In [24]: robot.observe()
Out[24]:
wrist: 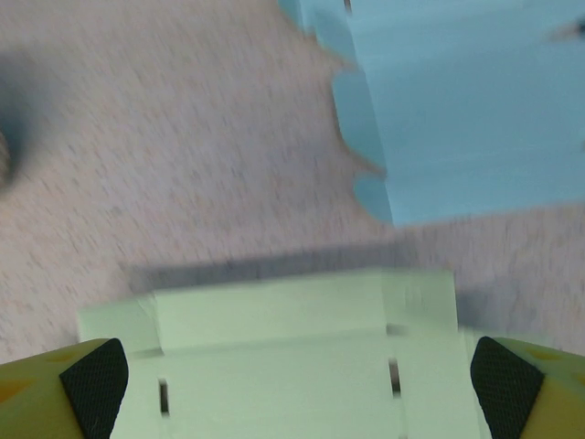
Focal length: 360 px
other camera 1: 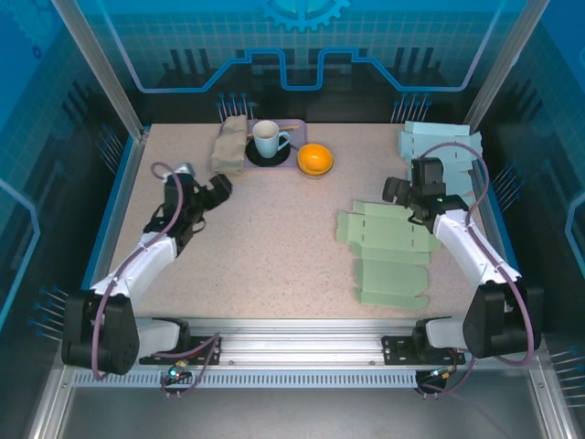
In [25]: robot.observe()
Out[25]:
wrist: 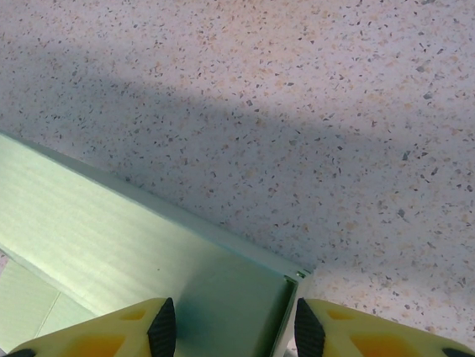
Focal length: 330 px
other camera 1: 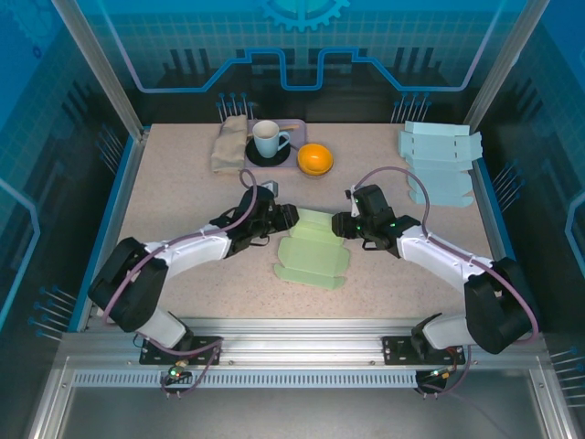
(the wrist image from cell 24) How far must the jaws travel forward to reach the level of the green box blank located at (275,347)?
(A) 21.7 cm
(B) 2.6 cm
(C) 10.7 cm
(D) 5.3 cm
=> C
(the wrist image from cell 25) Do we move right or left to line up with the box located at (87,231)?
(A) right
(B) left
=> B
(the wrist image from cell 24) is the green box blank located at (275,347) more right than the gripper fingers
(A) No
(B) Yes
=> A
